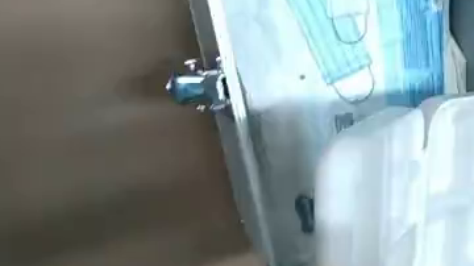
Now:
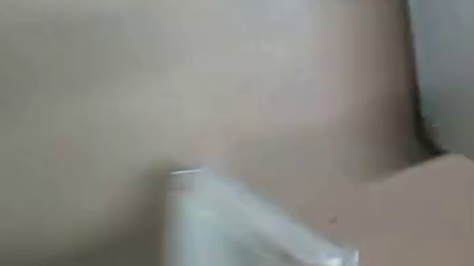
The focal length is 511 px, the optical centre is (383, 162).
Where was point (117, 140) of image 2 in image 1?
out of view
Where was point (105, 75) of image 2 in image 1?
out of view
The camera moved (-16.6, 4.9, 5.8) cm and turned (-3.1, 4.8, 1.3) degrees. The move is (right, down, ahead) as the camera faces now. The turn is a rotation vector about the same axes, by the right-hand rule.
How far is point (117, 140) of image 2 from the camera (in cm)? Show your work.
Same point in image 1: out of view, so can't triangulate
Estimated depth ≈ 23.2 cm
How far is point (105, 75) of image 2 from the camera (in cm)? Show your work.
Same point in image 1: out of view, so can't triangulate
Estimated depth ≈ 22.3 cm
